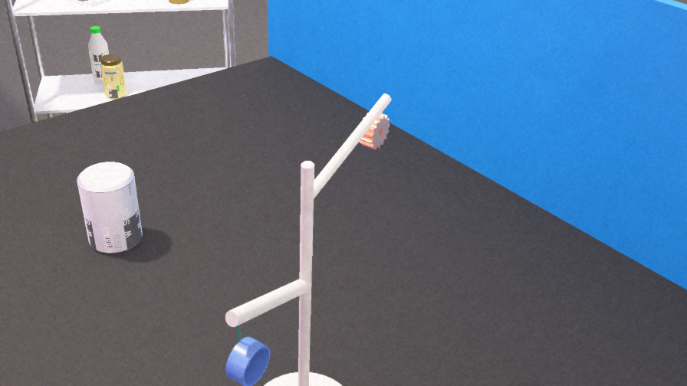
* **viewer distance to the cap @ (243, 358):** 59.5 centimeters
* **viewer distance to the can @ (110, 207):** 95.8 centimeters
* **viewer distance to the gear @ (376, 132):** 69.3 centimeters
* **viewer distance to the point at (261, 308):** 60.5 centimeters
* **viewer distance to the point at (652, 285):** 100.0 centimeters
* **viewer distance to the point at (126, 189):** 96.2 centimeters
